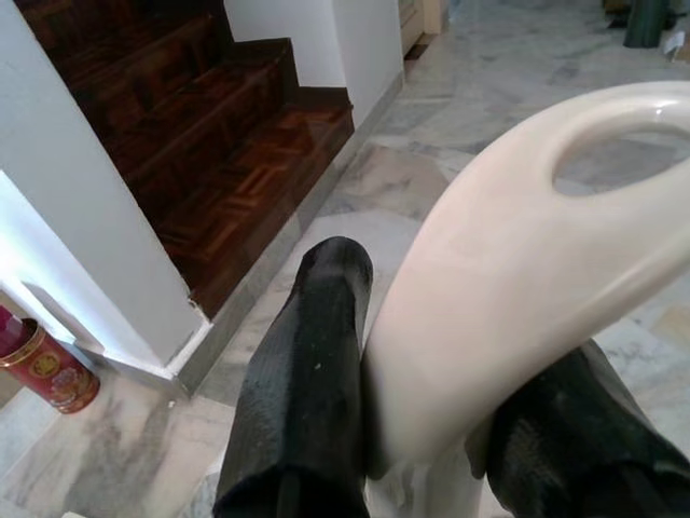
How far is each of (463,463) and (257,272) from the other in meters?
1.119

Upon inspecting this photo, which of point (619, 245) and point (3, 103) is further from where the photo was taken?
point (3, 103)

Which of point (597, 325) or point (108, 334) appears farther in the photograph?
point (108, 334)

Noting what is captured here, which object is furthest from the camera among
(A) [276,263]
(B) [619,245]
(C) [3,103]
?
(A) [276,263]

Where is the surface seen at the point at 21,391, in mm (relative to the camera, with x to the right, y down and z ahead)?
(-821, 347, 1095)

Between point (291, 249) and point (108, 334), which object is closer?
point (108, 334)

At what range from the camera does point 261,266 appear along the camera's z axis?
1.166m

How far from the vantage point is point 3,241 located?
801mm

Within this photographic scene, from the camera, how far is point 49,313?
1001mm

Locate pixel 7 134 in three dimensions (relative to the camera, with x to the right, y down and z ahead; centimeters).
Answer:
(-47.0, -16.7, 60.1)

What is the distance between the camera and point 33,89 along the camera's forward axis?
2.036ft

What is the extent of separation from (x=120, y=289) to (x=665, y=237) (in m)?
0.880

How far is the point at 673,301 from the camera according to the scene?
0.953 m

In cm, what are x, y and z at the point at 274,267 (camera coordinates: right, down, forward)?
(-19.9, 3.6, 122.4)

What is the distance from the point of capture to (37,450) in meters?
0.964

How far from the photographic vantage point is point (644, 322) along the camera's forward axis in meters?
0.931

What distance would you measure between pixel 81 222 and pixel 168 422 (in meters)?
0.488

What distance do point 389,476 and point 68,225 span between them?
78.6 centimetres

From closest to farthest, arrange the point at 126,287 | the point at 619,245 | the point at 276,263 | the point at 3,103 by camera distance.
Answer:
the point at 619,245 → the point at 3,103 → the point at 126,287 → the point at 276,263

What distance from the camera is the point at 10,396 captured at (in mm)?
1078

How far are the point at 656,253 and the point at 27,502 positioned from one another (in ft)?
3.884

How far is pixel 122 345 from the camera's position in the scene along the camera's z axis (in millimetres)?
949

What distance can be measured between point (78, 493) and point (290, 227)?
2.588 feet
